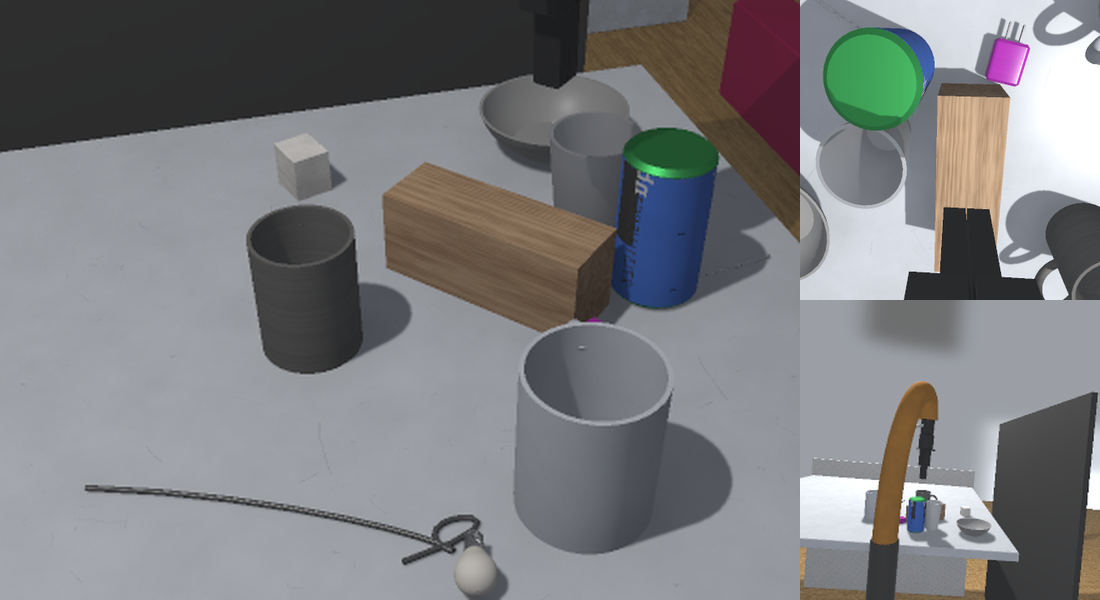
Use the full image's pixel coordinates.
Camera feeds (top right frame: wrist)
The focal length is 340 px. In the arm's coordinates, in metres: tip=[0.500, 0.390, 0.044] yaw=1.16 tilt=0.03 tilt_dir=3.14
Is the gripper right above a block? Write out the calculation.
Block: at (969, 151)
Where the gripper would land: (962, 150)
Offset right in the image ≈ 0.007 m
Offset up in the image ≈ 0.000 m
Image right, in the arm's axes = (cos(yaw), sin(yaw)) = (cos(1.16), sin(1.16)) = (0.399, 0.917)
Image up, in the arm's axes = (-sin(yaw), cos(yaw)) = (-0.917, 0.399)
Move = offset right · image right + offset up · image up = 0.007 · (0.399, 0.917) + 0.000 · (-0.917, 0.399) = (0.003, 0.006) m
Target = tip + move = (0.500, 0.390) + (0.003, 0.006) = (0.503, 0.396) m
Distance to move = √(0.003² + 0.006²) = 0.007 m
Lined up (within 0.02 m)? 0.007 < 0.02, so yes
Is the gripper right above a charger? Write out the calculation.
Charger: at (1007, 60)
Where the gripper would land: (962, 150)
Offset right in the image ≈ 0.037 m
Offset up in the image ≈ 0.070 m
Image right, in the arm's axes = (cos(yaw), sin(yaw)) = (cos(1.16), sin(1.16)) = (0.399, 0.917)
Image up, in the arm's axes = (-sin(yaw), cos(yaw)) = (-0.917, 0.399)
Move = offset right · image right + offset up · image up = 0.037 · (0.399, 0.917) + 0.070 · (-0.917, 0.399) = (-0.049, 0.062) m
Target = tip + move = (0.500, 0.390) + (-0.049, 0.062) = (0.451, 0.452) m
Distance to move = √((-0.049)² + 0.062²) = 0.079 m
Lined up (within 0.02 m)? 0.079 ≥ 0.02, so no
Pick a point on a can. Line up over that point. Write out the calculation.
Can: at (878, 76)
Where the gripper would land: (962, 150)
Offset right in the image ≈ -0.057 m
Offset up in the image ≈ 0.066 m
Image right, in the arm's axes = (cos(yaw), sin(yaw)) = (cos(1.16), sin(1.16)) = (0.399, 0.917)
Image up, in the arm's axes = (-sin(yaw), cos(yaw)) = (-0.917, 0.399)
Move = offset right · image right + offset up · image up = -0.057 · (0.399, 0.917) + 0.066 · (-0.917, 0.399) = (-0.083, -0.026) m
Target = tip + move = (0.500, 0.390) + (-0.083, -0.026) = (0.417, 0.364) m
Distance to move = √((-0.083)² + (-0.026)²) = 0.087 m
Already lined up (within 0.02 m)? 0.087 ≥ 0.02, so no
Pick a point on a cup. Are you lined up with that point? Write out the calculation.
Cup: at (864, 163)
Where the gripper would land: (962, 150)
Offset right in the image ≈ -0.090 m
Offset up in the image ≈ -0.026 m
Image right, in the arm's axes = (cos(yaw), sin(yaw)) = (cos(1.16), sin(1.16)) = (0.399, 0.917)
Image up, in the arm's axes = (-sin(yaw), cos(yaw)) = (-0.917, 0.399)
Move = offset right · image right + offset up · image up = -0.090 · (0.399, 0.917) + (-0.026) · (-0.917, 0.399) = (-0.012, -0.093) m
Target = tip + move = (0.500, 0.390) + (-0.012, -0.093) = (0.488, 0.297) m
Distance to move = √((-0.012)² + (-0.093)²) = 0.094 m
Lined up (within 0.02 m)? 0.094 ≥ 0.02, so no
